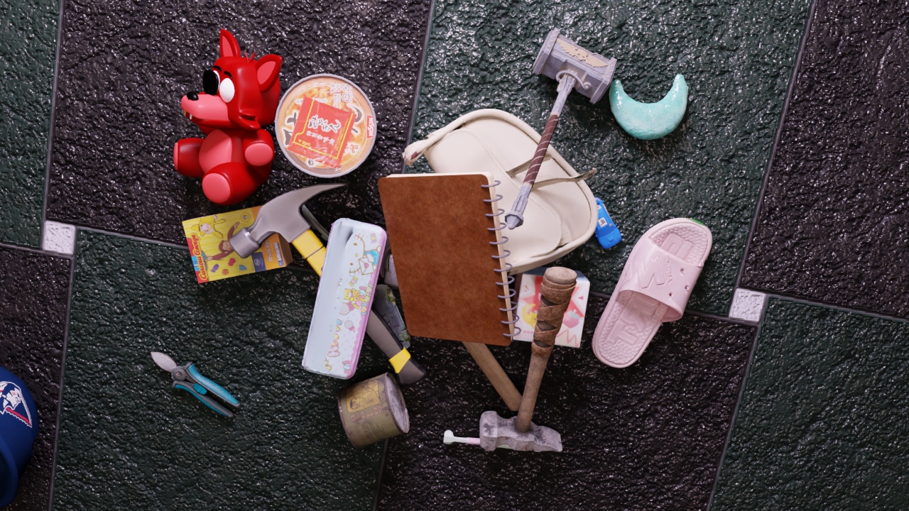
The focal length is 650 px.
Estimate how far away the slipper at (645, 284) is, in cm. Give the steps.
Edge pixels: (686, 218), (617, 368)
Real size parallel to the image plane ≈ 22.9 cm
Size in the image = sqrt((686 - 617)^2 + (368 - 218)^2) = 165 px
Distance = focal length * real size / size in the image = 650 * 22.9 / 165 = 90.2 cm
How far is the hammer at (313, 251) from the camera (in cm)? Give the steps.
Edge pixels: (233, 234), (421, 377)
Real size parallel to the image plane ≈ 32.6 cm
Size in the image = sqrt((421 - 233)^2 + (377 - 234)^2) = 236 px
Distance = focal length * real size / size in the image = 650 * 32.6 / 236 = 89.8 cm
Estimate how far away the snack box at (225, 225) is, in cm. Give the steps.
Edge pixels: (191, 260), (290, 240)
Real size parallel to the image plane ≈ 14.2 cm
Size in the image = sqrt((290 - 191)^2 + (260 - 240)^2) = 101 px
Distance = focal length * real size / size in the image = 650 * 14.2 / 101 = 91.4 cm
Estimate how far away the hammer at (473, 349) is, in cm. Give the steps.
Edge pixels: (388, 264), (520, 400)
Real size parallel to the image plane ≈ 26.9 cm
Size in the image = sqrt((520 - 388)^2 + (400 - 264)^2) = 190 px
Distance = focal length * real size / size in the image = 650 * 26.9 / 190 = 92.0 cm
